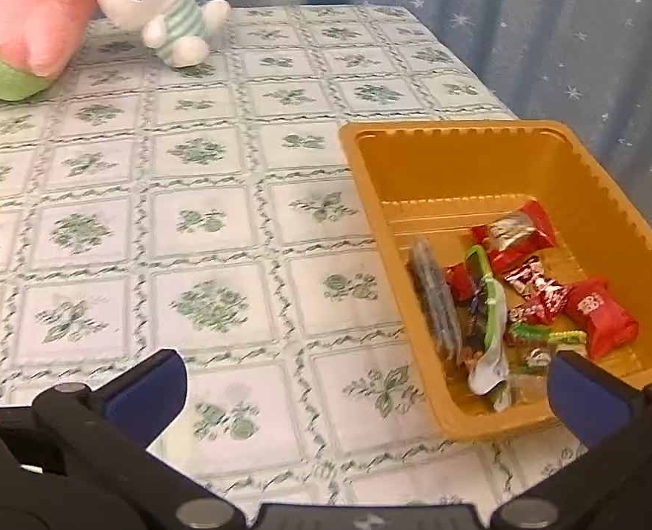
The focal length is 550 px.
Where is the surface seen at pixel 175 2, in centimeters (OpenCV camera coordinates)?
(-17.5, -29.1, 55.9)

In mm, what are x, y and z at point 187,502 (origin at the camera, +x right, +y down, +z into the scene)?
(-18, 31, 66)

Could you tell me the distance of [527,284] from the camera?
15.51 inches

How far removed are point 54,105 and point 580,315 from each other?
1.799 ft

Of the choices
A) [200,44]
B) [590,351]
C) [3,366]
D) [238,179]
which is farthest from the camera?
[200,44]

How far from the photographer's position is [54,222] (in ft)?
1.38

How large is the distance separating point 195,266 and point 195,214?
5.5cm

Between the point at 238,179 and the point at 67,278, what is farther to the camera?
the point at 238,179

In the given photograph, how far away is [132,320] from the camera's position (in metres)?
0.36

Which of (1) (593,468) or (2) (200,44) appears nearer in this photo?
(1) (593,468)

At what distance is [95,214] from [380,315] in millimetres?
244

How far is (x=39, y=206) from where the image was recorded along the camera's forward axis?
1.412ft

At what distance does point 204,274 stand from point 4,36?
347mm

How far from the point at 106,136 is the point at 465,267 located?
357mm

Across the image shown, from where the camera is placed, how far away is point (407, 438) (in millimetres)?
319

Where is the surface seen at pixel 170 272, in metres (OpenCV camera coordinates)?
(-0.114, 0.006, 0.398)

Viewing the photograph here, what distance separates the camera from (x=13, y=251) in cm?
39.4

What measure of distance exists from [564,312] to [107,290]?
1.100 ft

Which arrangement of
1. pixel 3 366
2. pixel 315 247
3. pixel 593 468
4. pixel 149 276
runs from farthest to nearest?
pixel 315 247 > pixel 149 276 > pixel 3 366 > pixel 593 468

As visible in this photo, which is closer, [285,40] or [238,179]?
[238,179]

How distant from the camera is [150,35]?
1.815ft

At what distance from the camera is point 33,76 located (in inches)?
19.85

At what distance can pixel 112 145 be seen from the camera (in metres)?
0.49
